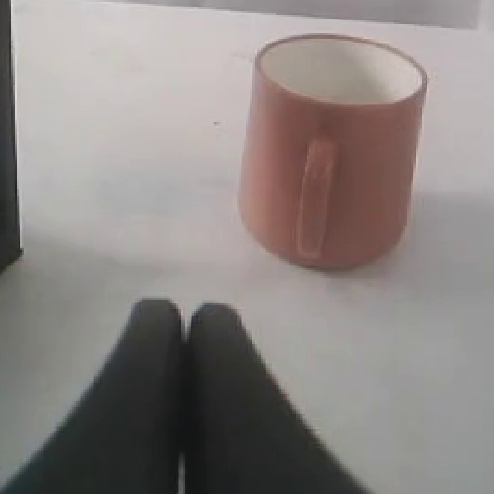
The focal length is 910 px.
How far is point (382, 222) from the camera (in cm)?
43.4
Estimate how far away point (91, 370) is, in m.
0.37
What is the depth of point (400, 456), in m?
0.34
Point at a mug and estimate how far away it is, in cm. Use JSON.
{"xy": [304, 167], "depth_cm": 40.8}
